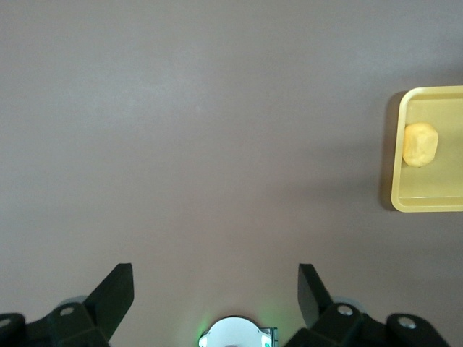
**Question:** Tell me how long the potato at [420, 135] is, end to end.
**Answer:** Probably 3.5 in.

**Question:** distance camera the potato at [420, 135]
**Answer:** The camera is 22.0 in from the potato at [420, 135].

